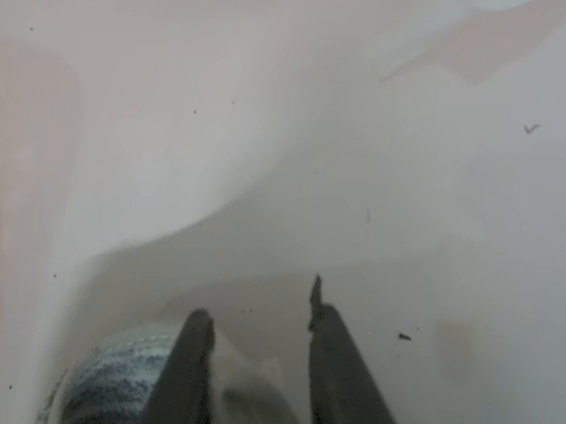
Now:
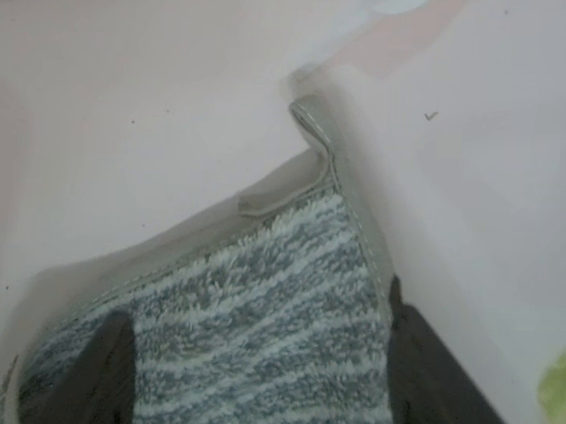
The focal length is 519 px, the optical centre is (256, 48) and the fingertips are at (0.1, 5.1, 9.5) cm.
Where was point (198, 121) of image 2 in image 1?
[265, 115]
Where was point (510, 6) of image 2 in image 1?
out of view
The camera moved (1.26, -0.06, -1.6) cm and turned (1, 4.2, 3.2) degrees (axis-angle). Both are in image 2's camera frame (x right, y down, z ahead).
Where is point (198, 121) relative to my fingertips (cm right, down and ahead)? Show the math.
In image 1: (265, 115)
Lens distortion: small
Without the rotation = (265, 115) rotated by (-1, -4.2, -3.2) degrees = (231, 125)
Shift in x = 231 - 198 = 33 px
Pixels from centre = 231 - 256 = -25 px
Depth = (focal length * move right - pixels from centre * move ahead) / shift = (519 * 1.26 - (-25) * (-1.6)) / 33 = (653.94 - 40) / 33 = 613.94 / 33 = 18.6 cm
Right of the camera ≈ -2.1 cm
Down from the camera ≈ 2.4 cm
From the fingertips = (right, down, depth) - fingertips = (-2.1, 2.4, 18.6) - (0.1, 5.1, 9.5) = (-2.2, -2.7, 9.1) cm
Between the fingers? no
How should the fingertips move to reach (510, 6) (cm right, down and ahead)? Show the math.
In image 1: out of view, so can't triangulate
Depth by eye ≈ 17.4 cm
Right of the camera = (x - centre x) * depth / focal length = (510 - 256) * 17.4 / 519 = 8.5 cm
Down from the camera = (y - centre y) * depth / focal length = (6 - 48) * 17.4 / 519 = -1.4 cm
From the fingertips = (right, down, depth) - fingertips = (8.5, -1.4, 17.4) - (0.1, 5.1, 9.5) = (8.4, -6.5, 7.9) cm
Between the fingers? no
